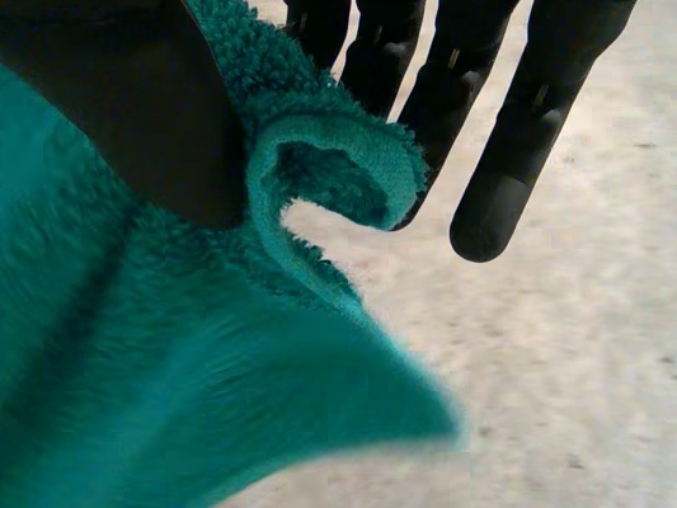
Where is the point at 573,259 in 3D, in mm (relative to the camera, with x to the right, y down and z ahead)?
(302, 7, 652)

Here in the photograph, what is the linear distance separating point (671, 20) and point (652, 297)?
61.6 cm

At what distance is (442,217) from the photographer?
674 mm

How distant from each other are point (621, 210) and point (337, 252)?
403 mm

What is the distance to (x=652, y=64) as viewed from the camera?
86.7cm

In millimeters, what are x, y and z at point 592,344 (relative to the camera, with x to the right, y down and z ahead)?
(297, 107, 595)

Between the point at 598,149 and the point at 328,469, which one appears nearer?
the point at 328,469

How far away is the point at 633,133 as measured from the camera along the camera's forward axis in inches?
30.63

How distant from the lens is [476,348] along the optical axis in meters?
0.581

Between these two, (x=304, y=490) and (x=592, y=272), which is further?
(x=592, y=272)

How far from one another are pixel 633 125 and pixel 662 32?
272mm

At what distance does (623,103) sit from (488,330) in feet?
1.611

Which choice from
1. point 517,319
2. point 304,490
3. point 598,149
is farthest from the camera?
point 598,149

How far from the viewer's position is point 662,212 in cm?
70.1

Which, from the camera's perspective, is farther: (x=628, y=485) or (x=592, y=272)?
(x=592, y=272)

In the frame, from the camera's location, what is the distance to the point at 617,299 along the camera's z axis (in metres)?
0.629

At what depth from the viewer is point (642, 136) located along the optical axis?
0.776m

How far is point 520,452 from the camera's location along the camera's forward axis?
0.529 meters

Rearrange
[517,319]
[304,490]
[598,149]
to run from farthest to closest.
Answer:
1. [598,149]
2. [517,319]
3. [304,490]

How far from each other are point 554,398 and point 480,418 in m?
0.089

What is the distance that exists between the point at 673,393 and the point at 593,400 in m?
0.095

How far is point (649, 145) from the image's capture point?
0.767 meters

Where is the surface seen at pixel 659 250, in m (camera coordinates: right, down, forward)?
(0.424, -0.004, 0.668)
